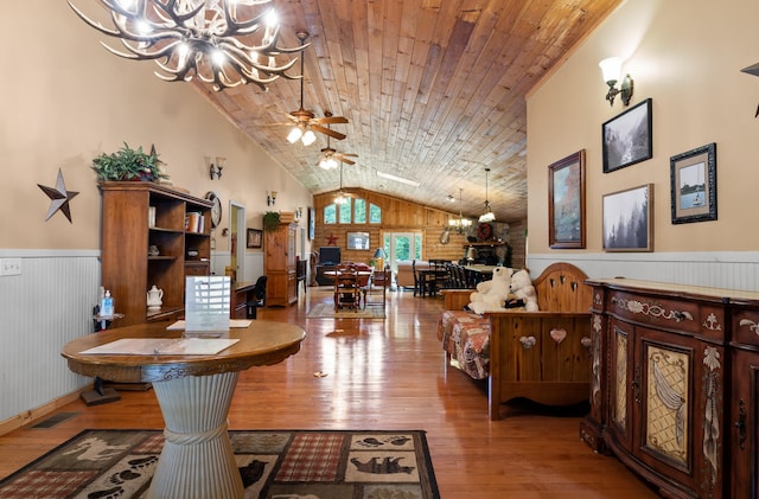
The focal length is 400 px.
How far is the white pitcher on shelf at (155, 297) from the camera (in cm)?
356.8
